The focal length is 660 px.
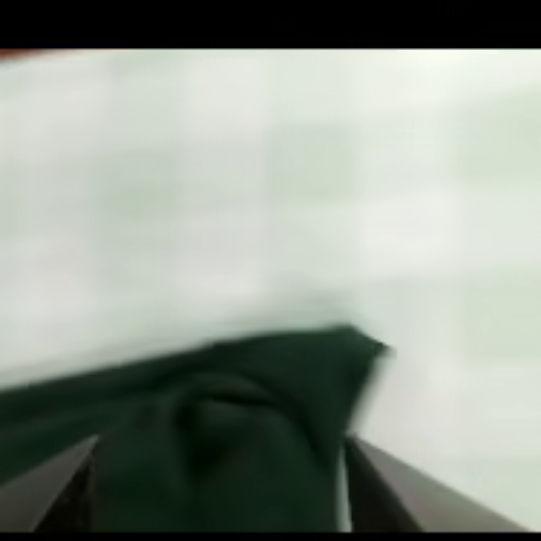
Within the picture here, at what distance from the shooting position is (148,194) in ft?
1.043

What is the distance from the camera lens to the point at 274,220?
0.307 meters

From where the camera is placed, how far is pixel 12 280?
0.317 meters

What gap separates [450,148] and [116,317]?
6.65 inches

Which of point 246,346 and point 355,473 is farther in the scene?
point 246,346

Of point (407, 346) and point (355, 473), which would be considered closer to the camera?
point (355, 473)

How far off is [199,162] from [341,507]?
0.557 ft

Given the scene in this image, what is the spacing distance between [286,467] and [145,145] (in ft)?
0.547

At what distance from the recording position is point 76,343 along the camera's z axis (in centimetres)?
30.6

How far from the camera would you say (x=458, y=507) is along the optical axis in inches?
5.64

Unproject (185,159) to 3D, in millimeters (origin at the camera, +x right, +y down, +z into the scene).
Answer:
(-41, -53, 319)

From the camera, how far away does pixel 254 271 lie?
0.994ft

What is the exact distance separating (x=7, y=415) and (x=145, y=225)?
0.112 m

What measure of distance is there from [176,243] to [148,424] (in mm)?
86

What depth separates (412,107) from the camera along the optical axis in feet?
1.016

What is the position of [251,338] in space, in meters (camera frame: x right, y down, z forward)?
(-0.008, 0.030, 0.295)

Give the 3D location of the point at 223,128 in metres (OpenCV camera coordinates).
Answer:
(-0.023, -0.068, 0.320)

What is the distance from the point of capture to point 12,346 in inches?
12.17

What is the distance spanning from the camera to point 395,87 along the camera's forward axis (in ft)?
1.026
